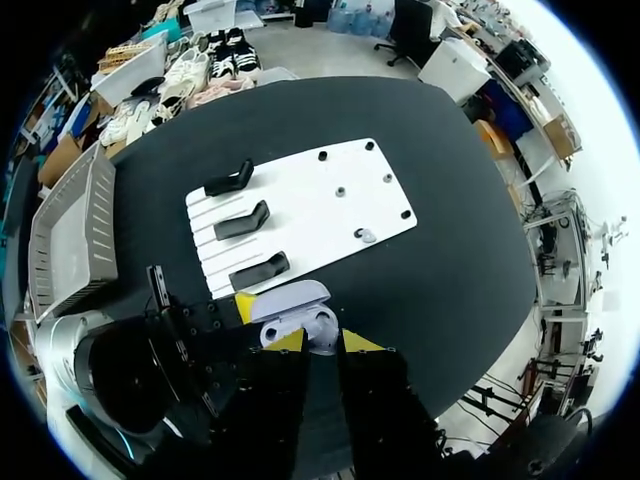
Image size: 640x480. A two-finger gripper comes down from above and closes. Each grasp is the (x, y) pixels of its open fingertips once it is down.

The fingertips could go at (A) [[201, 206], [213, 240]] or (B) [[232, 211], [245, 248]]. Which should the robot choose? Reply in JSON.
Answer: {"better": "B", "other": "finger_hits_object"}

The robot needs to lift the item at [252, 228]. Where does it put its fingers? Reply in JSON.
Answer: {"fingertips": [[238, 211], [250, 243]]}

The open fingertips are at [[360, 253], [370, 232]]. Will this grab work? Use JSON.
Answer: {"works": true}

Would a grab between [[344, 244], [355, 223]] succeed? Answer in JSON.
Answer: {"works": false, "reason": "slips"}

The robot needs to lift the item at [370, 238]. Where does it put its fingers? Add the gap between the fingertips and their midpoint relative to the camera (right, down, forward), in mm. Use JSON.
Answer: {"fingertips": [[340, 235], [382, 242]], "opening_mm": 58, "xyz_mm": [48, -15, 264]}

